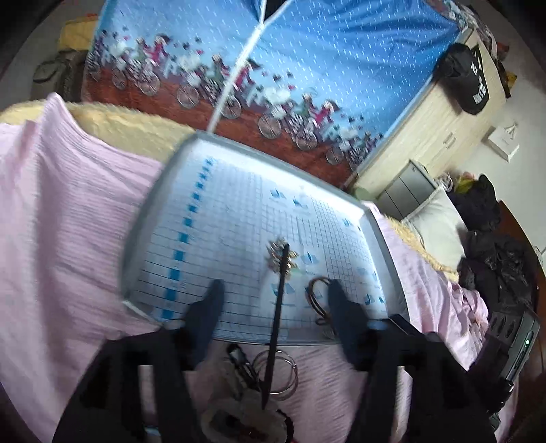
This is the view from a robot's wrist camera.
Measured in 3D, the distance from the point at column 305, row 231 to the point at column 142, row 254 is 21.1 cm.
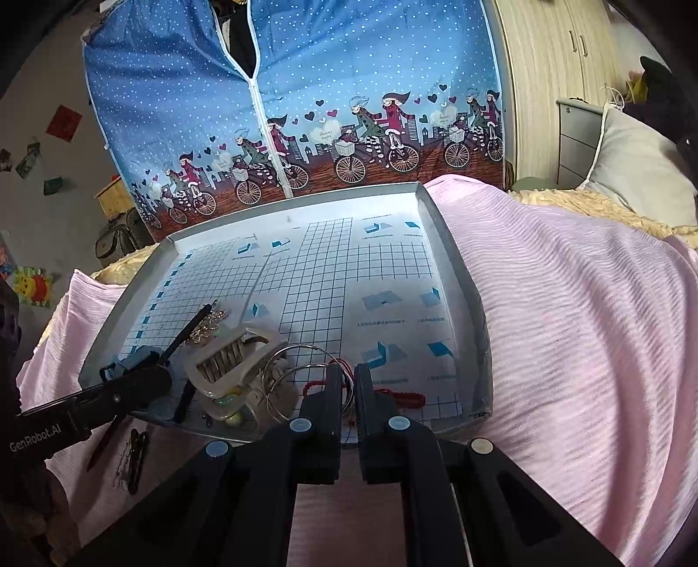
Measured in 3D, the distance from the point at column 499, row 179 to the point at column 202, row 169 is 107.9 cm.
